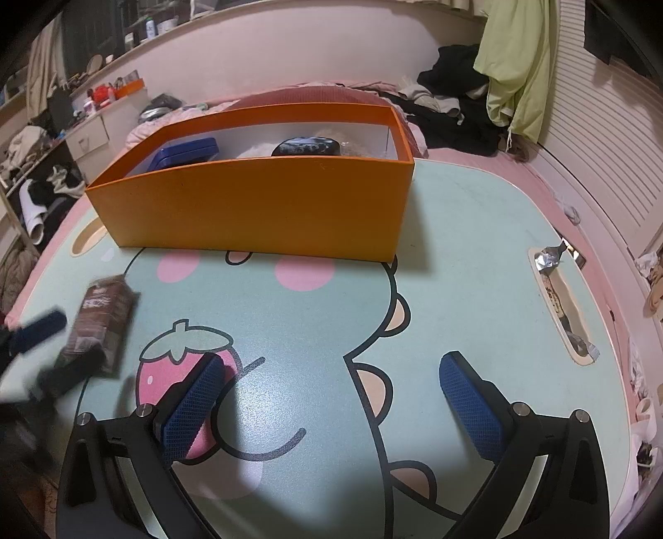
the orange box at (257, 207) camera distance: 13 cm
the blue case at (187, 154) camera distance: 19 cm
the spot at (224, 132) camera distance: 20 cm
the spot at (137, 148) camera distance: 17 cm
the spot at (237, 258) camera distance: 16 cm
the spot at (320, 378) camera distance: 11 cm
